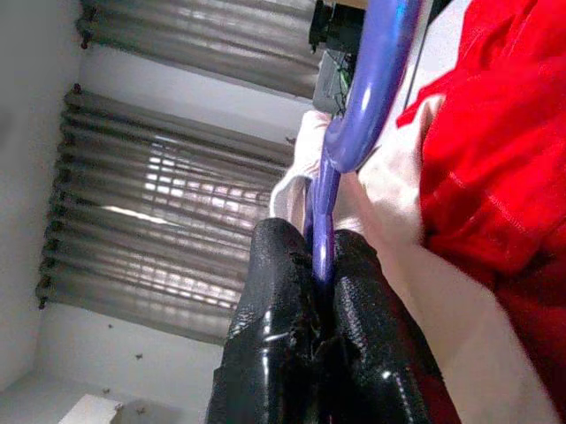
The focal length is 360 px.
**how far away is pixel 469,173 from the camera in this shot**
around 177 mm

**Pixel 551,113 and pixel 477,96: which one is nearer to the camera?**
pixel 551,113

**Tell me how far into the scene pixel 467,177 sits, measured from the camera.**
around 176 mm

